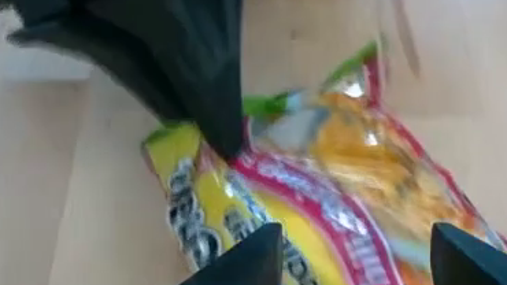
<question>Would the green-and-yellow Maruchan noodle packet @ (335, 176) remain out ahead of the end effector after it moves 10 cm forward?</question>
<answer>No</answer>
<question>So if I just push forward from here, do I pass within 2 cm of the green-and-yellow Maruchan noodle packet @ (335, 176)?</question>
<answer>Yes</answer>
